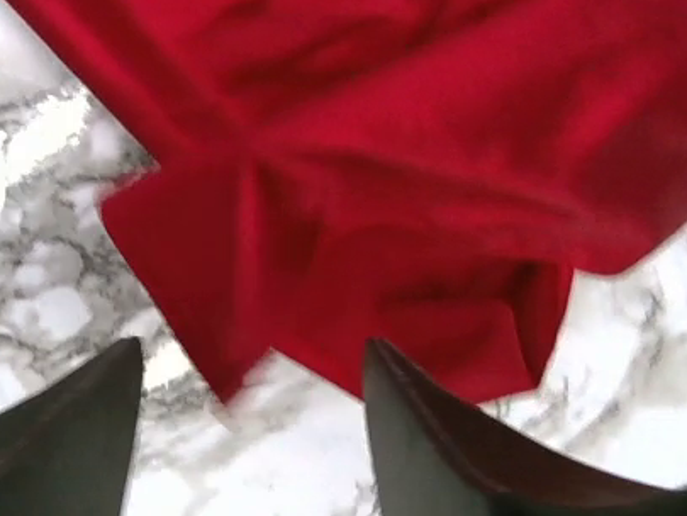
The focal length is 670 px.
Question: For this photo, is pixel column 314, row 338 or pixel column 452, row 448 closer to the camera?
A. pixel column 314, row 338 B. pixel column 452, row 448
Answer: B

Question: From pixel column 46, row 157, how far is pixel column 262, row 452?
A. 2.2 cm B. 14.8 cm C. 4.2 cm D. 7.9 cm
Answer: B

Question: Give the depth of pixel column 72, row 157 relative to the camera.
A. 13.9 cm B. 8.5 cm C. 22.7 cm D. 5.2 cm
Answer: C

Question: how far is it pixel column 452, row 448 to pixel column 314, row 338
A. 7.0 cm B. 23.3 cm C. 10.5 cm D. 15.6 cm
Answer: D

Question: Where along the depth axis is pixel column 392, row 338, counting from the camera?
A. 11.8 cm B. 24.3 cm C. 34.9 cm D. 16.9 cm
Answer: B

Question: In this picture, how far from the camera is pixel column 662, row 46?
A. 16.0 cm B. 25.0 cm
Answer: B

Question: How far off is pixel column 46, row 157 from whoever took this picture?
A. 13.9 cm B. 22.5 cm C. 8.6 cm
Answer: B

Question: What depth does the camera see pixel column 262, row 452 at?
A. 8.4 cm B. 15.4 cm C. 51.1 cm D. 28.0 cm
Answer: D

